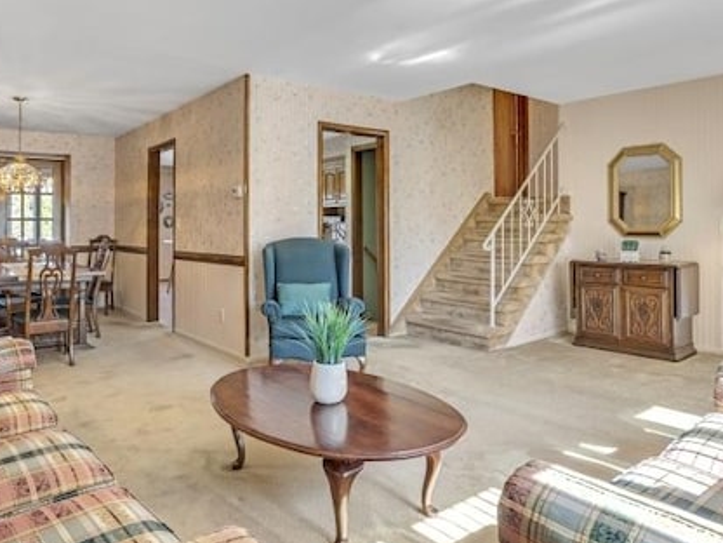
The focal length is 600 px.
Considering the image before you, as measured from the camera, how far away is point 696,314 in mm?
5576

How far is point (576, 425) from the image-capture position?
3473 mm

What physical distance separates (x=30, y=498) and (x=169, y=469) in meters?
1.28

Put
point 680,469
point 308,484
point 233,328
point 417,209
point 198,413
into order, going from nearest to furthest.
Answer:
point 680,469 → point 308,484 → point 198,413 → point 233,328 → point 417,209

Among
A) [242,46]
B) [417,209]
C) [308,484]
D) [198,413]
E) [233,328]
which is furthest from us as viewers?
[417,209]

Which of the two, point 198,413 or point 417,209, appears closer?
point 198,413

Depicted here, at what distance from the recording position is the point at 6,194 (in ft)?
24.3

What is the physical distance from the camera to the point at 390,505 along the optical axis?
2419mm

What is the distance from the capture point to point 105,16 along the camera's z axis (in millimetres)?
3655

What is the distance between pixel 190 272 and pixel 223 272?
0.80m

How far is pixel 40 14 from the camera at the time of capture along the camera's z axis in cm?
361

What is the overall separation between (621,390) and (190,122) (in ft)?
14.9

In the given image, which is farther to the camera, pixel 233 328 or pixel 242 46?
pixel 233 328

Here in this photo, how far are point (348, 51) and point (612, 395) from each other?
9.87ft

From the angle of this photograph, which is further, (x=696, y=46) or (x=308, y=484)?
(x=696, y=46)

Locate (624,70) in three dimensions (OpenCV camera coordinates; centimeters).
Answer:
(214, -163, 510)

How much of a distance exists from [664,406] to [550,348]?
1.82m

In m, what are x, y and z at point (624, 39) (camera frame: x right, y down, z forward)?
(1.78, -1.57, 4.26)

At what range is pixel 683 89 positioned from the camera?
18.7 ft

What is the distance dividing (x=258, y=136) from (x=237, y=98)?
39 centimetres

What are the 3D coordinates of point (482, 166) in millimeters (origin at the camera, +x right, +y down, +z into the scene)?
(1395, -1216, 7161)

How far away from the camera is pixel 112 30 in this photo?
3900 millimetres

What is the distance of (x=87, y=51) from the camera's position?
14.2 ft
